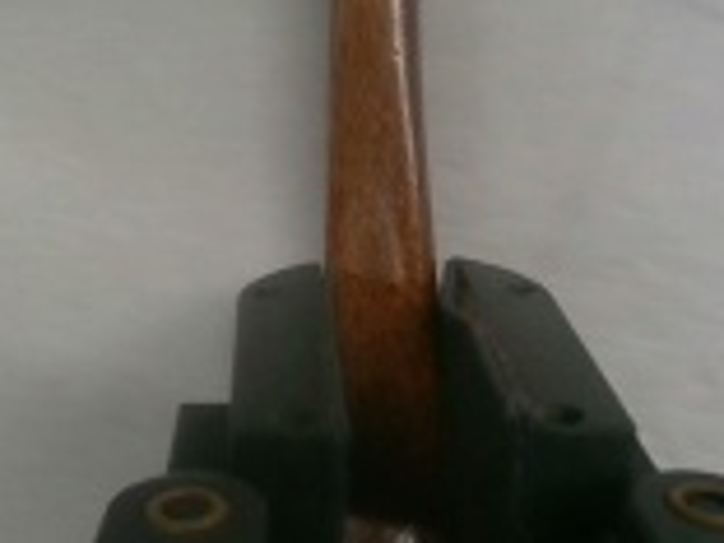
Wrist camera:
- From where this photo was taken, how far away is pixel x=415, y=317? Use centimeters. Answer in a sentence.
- The depth of pixel x=415, y=317 is 9.1 centimeters.
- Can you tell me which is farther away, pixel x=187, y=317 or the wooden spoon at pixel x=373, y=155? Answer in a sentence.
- Of pixel x=187, y=317 and the wooden spoon at pixel x=373, y=155, the more remote from the camera is pixel x=187, y=317.
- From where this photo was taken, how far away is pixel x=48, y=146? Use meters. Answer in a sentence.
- In this image, the depth of pixel x=48, y=146 is roughly 0.113 meters.
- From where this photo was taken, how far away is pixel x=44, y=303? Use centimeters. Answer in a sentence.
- From where the picture was taken, pixel x=44, y=303 is about 11.2 centimeters away.
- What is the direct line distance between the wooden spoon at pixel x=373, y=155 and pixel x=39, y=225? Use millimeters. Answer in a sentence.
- distance from the wooden spoon at pixel x=373, y=155 to pixel x=39, y=225 is roughly 44 millimeters
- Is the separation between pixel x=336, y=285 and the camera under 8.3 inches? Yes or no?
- yes
